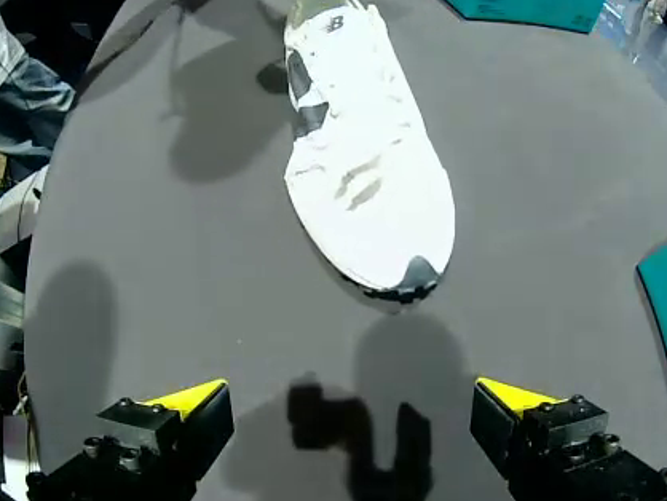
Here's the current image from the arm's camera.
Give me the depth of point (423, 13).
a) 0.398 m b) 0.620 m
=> a) 0.398 m
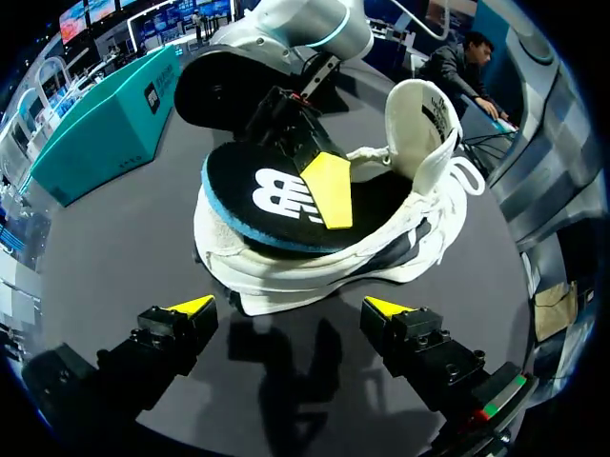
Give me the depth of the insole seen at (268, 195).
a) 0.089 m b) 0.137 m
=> a) 0.089 m
